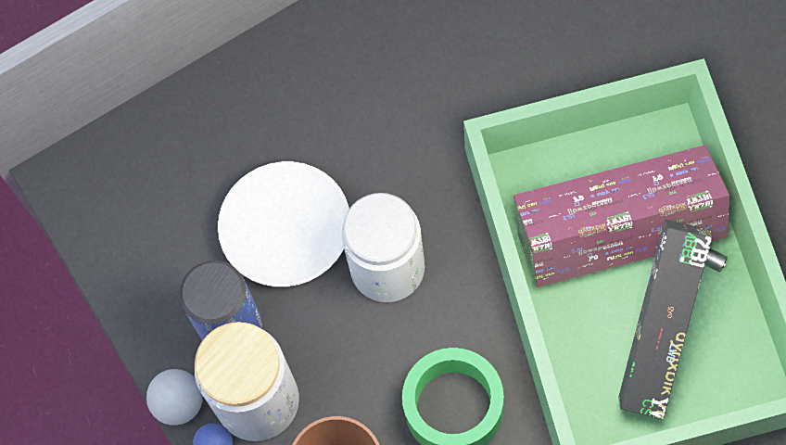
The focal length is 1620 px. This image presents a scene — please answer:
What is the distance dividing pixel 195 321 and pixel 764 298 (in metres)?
0.574

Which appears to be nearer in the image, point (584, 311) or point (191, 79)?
point (584, 311)

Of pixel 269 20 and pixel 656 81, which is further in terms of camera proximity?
pixel 269 20

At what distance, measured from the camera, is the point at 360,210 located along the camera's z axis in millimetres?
1598

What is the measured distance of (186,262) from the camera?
5.663 feet

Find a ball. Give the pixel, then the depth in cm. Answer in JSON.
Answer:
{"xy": [174, 397], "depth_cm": 161.7}

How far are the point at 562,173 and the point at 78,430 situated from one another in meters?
0.959

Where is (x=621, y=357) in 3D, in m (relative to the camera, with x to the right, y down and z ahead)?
(0.234, 0.138, 1.658)

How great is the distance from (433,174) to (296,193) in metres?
0.149

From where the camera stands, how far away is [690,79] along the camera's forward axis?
1.696 metres

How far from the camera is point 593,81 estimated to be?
5.814ft

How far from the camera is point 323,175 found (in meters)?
1.724

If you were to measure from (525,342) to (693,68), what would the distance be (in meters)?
0.338

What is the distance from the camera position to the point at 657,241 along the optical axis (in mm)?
1648

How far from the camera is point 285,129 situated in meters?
1.774

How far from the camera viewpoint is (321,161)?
1.758 m

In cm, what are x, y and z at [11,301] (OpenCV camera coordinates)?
(-57.2, 11.9, 243.1)
